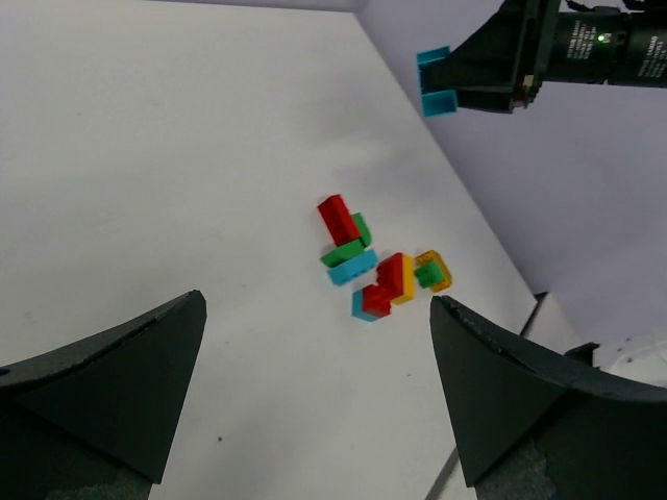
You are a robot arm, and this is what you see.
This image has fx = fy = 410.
How big is the gap between the gripper tips and the green brick @ column 352, row 249? [inches]
about 14.4 in
